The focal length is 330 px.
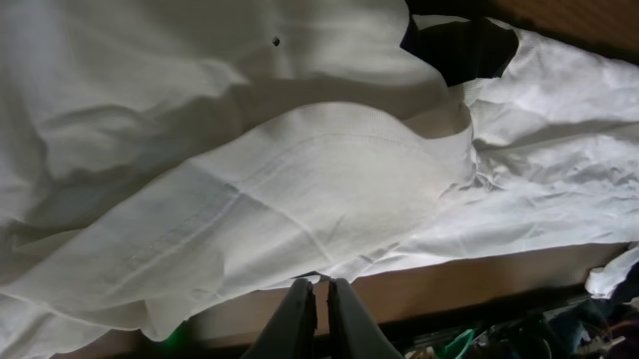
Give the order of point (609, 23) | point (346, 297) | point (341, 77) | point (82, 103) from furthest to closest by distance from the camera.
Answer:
1. point (609, 23)
2. point (341, 77)
3. point (82, 103)
4. point (346, 297)

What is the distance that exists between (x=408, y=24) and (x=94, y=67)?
4.05 inches

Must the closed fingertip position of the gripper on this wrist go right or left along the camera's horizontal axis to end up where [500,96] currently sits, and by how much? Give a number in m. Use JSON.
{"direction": "right", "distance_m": 0.087}

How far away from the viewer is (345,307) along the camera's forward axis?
73 millimetres

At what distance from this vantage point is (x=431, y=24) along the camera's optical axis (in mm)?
122

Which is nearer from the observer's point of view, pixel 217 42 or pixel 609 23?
pixel 217 42

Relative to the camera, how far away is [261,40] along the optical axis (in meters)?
0.11

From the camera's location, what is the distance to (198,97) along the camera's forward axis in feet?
0.37

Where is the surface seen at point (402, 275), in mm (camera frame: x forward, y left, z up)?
(291, -73, -86)

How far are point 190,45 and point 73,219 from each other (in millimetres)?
75

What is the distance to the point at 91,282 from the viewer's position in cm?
11.2

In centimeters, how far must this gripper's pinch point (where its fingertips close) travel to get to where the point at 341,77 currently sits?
7.7

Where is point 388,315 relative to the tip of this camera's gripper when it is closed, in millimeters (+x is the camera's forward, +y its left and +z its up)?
(257, -74, -114)

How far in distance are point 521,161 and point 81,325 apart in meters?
0.24

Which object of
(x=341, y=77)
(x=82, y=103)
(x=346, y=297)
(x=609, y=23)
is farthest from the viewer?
(x=609, y=23)

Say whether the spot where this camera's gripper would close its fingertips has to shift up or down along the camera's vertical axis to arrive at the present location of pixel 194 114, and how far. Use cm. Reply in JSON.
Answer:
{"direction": "up", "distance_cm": 5.7}

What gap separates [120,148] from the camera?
4.40 inches

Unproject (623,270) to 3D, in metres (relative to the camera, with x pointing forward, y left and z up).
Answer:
(0.506, -0.476, -0.143)

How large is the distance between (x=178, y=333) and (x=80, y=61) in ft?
0.67

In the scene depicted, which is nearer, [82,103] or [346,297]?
[346,297]

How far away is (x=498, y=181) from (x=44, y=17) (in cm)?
21.0

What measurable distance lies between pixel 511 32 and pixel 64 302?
19.7 centimetres

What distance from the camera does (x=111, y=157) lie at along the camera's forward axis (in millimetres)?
112

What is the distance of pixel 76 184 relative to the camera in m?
0.11

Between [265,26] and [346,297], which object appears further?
[265,26]

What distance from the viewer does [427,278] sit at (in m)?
0.32

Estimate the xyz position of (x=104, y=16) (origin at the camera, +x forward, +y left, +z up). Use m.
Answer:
(0.090, 0.061, 0.046)
